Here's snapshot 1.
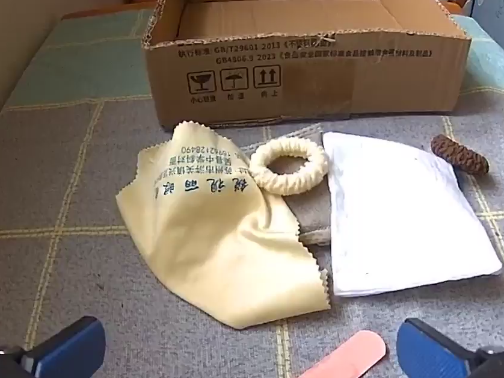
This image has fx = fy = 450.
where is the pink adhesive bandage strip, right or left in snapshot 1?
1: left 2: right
2
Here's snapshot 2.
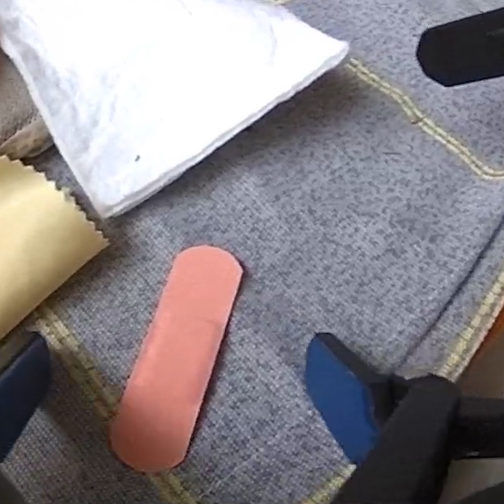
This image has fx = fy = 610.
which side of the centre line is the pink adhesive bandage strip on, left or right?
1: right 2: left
2
